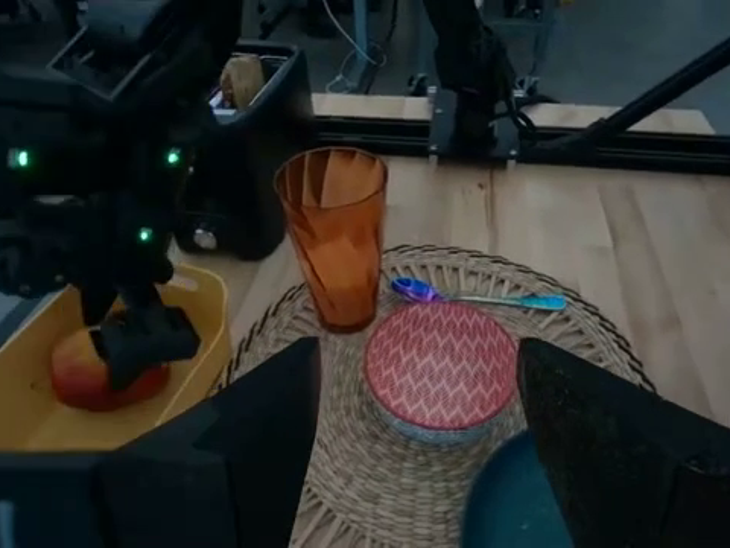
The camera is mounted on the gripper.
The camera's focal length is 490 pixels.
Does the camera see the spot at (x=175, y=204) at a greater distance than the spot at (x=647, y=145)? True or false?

False.

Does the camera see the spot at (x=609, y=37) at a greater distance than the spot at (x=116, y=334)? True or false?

True.

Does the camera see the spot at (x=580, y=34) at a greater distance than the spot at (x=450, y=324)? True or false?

True.

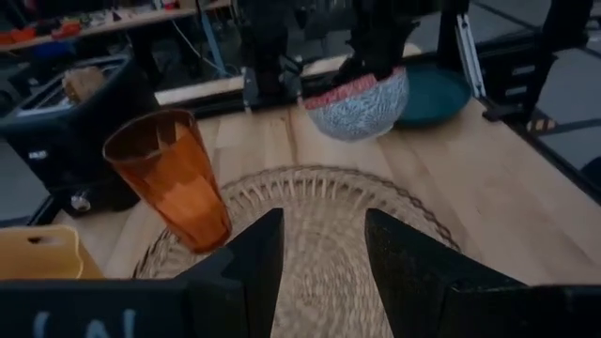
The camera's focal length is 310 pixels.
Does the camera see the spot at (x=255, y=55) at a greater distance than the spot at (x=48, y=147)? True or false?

True.

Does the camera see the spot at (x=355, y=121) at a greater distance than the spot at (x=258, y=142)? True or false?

False.

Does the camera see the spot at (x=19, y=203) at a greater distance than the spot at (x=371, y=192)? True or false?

True.

